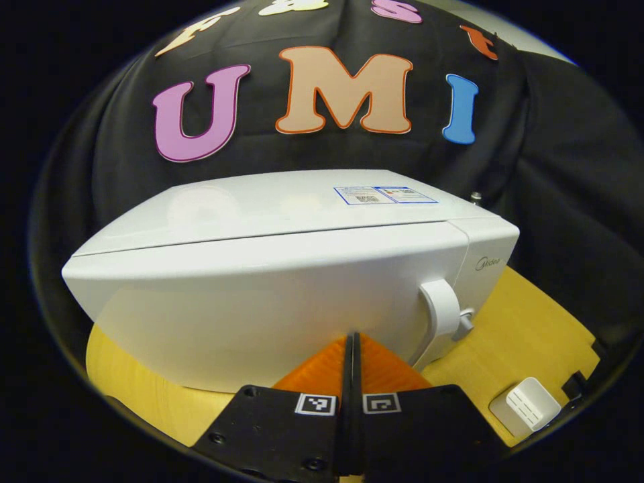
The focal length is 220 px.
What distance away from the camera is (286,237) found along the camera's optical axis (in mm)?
109

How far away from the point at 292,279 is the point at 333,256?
23 mm

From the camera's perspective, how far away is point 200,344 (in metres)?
0.113

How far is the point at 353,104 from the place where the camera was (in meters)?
0.418

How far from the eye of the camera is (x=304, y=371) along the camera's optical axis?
93 mm

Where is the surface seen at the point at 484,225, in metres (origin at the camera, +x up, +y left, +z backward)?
(0.015, -0.119, -0.126)

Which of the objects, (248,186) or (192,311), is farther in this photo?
(248,186)

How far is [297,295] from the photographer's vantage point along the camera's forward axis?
103mm

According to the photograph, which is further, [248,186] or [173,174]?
[173,174]

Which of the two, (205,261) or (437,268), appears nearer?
(205,261)

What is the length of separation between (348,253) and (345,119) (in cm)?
48.4

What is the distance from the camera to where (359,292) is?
0.360 ft

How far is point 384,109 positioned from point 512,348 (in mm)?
649

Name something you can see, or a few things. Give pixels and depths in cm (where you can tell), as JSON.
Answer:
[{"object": "counter", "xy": [523, 322], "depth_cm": 24.0}, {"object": "door handle", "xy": [441, 315], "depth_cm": 10.3}, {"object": "microwave oven", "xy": [282, 282], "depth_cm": 9.7}, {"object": "small white box", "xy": [527, 406]}]

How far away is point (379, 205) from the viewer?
15.3 centimetres

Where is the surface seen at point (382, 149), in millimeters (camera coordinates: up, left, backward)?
(272, -147, -490)

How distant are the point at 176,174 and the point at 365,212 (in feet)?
1.775

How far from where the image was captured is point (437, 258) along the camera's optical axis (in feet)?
0.361
